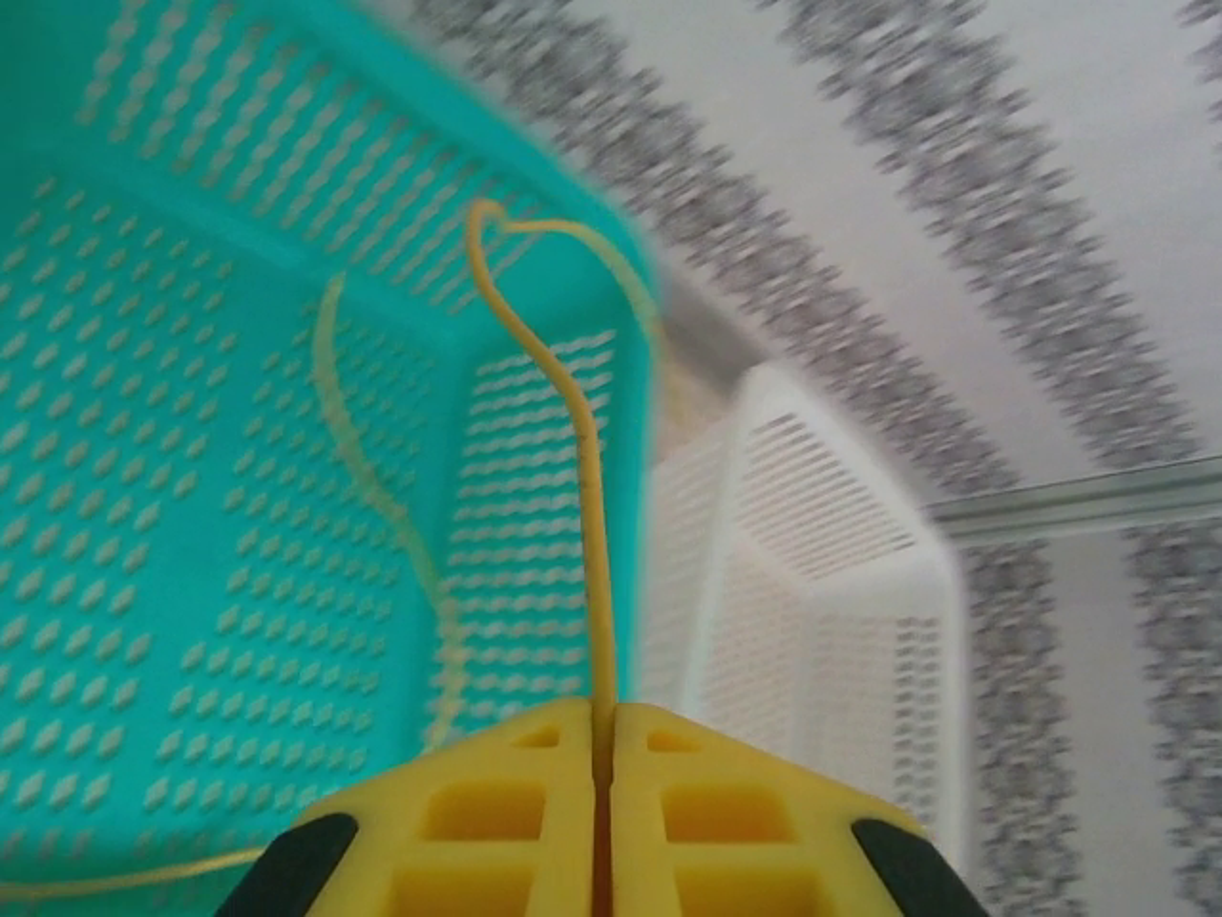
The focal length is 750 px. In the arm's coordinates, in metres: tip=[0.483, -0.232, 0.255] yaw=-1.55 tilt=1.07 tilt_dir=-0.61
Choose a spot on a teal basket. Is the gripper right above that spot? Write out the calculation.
Teal basket: pixel (218, 625)
Where the gripper would land: (84, 723)
Gap right in the picture ≈ 0.036 m
Gap up in the picture ≈ 0.035 m
Picture right, in the arm's axes = (cos(yaw), sin(yaw)) = (cos(-1.55), sin(-1.55)) = (0.021, -1.000)
Picture up, in the arm's axes = (-sin(yaw), cos(yaw)) = (1.000, 0.021)
Move = gap right * picture right + gap up * picture up = 0.036 * (0.021, -1.000) + 0.035 * (1.000, 0.021) = (0.036, -0.035) m
New position = tip + move = (0.483, -0.232) + (0.036, -0.035) = (0.519, -0.267) m
Length of the move = sqrt(0.036^2 + (-0.035)^2) = 0.050 m
Lined up (within 0.02 m)? 0.050 >= 0.02, so no
